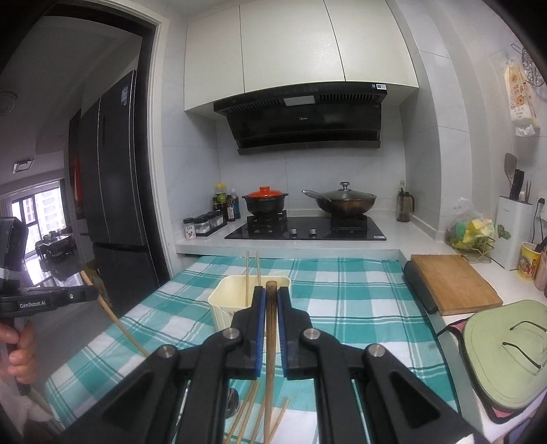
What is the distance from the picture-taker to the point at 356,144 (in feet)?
3.49

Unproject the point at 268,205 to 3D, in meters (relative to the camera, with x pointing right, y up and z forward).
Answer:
(-0.004, 0.157, 1.052)

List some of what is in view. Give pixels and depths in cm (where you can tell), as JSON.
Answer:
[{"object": "darker wooden chopstick", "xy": [271, 342]}, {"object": "lidded wok", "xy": [345, 202], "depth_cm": 87.3}, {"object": "orange-lidded clay pot", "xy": [265, 202], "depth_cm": 104.3}]

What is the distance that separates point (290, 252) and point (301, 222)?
0.37 metres

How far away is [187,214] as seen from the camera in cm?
107.8

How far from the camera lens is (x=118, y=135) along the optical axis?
2.777 ft

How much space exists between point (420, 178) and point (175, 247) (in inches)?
51.60

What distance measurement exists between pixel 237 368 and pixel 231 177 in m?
1.43

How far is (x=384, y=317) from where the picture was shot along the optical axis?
44.1 cm

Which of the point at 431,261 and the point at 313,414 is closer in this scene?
the point at 313,414

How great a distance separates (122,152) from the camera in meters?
0.87

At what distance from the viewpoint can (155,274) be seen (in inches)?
40.10

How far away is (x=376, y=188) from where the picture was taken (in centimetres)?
115.9

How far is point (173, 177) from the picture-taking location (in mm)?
956

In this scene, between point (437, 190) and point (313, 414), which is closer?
point (313, 414)

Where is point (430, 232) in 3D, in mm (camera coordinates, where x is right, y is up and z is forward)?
(739, 20, 759)

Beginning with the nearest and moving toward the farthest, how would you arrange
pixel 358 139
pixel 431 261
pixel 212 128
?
pixel 431 261 < pixel 358 139 < pixel 212 128

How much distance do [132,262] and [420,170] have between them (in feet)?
5.55
